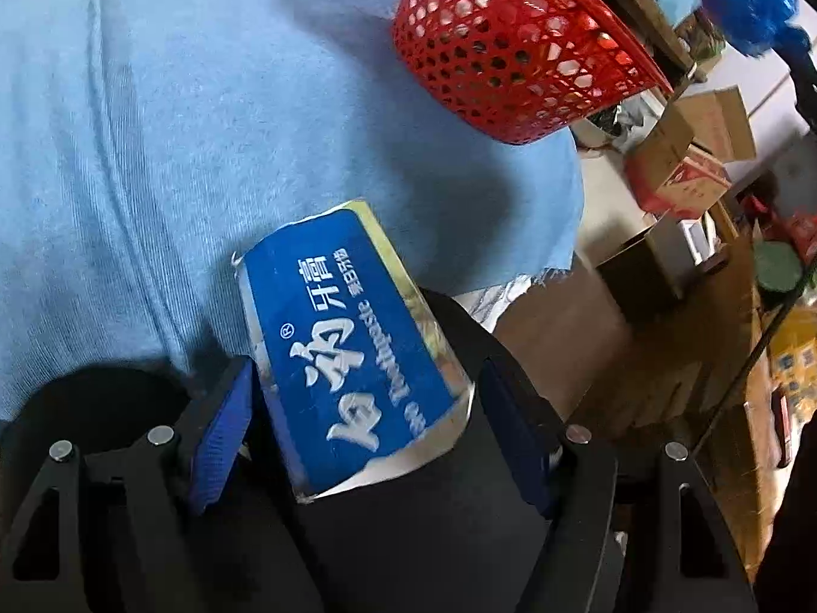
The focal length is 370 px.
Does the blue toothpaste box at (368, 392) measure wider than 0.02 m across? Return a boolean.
true
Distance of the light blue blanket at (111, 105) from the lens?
0.134 m.
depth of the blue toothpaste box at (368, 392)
The depth is 0.099 m.
